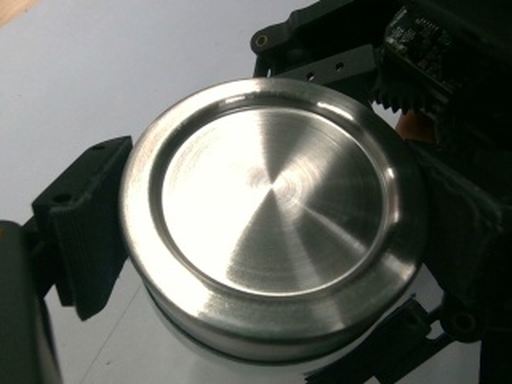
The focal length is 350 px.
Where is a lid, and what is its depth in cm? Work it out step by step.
Location: (274, 207)
Edge pixels: (122, 220), (424, 220)
Size in pixels = 424 - 122 = 302 px
True size ≈ 6.7 cm
Depth = focal length · true size / size in pixels = 350 · 6.7 / 302 = 7.8 cm
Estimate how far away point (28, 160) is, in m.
0.28
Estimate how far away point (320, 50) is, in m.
0.13
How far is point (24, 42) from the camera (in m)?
0.36
